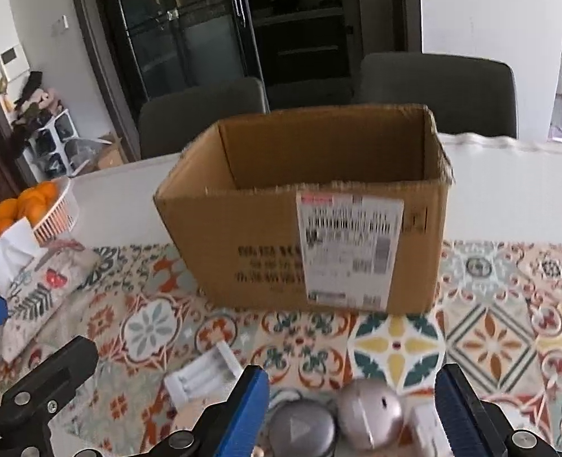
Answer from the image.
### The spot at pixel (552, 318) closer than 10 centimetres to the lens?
No.

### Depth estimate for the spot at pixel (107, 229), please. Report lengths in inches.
I'd estimate 23.4 inches.

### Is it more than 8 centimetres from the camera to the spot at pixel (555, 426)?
Yes.

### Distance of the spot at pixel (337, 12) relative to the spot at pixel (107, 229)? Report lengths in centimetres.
Estimated: 302.2 centimetres.

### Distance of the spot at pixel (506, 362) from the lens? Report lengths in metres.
About 0.243 metres.

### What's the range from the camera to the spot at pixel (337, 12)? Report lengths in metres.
It's 2.740 metres away.

